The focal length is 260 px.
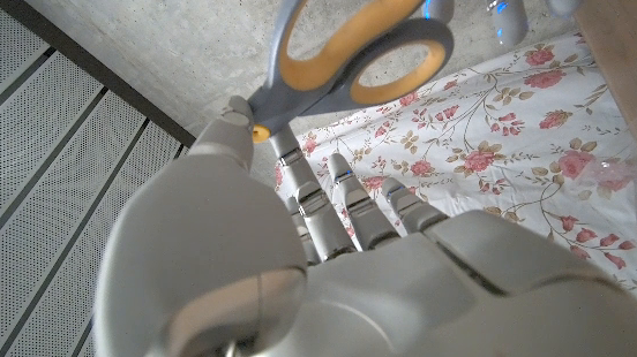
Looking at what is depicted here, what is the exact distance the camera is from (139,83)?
1.23 metres

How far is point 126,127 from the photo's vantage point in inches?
47.32

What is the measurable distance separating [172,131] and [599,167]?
1.60 meters

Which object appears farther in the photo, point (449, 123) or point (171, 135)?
point (171, 135)

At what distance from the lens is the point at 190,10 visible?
2.971ft

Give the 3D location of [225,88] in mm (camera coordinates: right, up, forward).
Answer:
(-425, 376, 1156)

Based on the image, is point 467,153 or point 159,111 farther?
point 159,111

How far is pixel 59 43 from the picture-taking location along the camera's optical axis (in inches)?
41.45

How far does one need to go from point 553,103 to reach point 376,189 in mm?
406

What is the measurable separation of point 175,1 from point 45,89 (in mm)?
659

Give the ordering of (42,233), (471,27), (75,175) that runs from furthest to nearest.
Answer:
(75,175) > (42,233) > (471,27)

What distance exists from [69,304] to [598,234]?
4.874 feet

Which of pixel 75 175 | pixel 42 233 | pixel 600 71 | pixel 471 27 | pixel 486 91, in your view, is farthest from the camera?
pixel 75 175

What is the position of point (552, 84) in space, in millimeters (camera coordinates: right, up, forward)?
(508, 188, 599)

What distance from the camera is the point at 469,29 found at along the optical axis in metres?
0.78

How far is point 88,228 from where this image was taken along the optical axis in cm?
98.8

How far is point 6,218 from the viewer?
818 millimetres

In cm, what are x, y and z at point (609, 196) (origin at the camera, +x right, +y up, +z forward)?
(49.1, -2.9, 46.3)

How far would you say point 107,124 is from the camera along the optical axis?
1.14 meters

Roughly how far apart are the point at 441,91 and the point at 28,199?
1.45 m

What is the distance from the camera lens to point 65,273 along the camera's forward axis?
89.8 centimetres

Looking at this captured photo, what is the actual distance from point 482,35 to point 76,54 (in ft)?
5.19

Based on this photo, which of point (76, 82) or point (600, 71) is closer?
point (600, 71)
